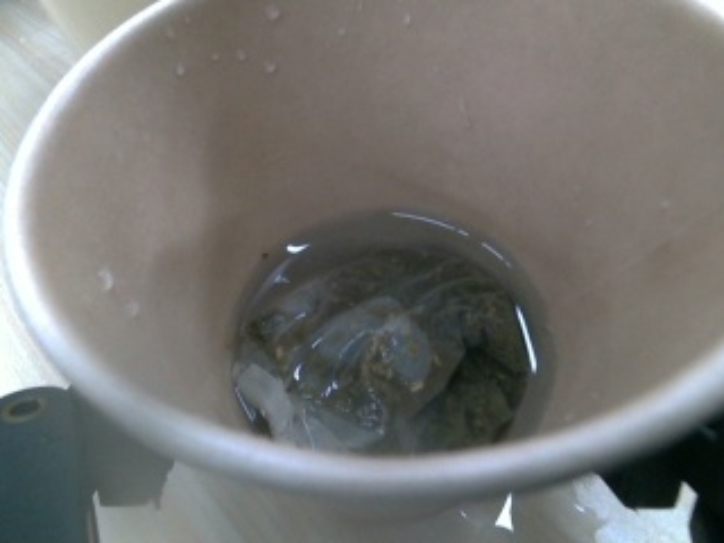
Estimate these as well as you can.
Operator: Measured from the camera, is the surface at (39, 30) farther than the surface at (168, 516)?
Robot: yes
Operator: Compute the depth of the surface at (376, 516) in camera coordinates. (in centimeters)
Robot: 10.1 centimeters
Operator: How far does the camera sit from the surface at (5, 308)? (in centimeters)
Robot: 13.6 centimeters
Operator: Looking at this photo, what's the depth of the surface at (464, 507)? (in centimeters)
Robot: 9.2 centimeters
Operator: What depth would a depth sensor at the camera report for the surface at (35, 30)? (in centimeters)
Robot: 23.7 centimeters
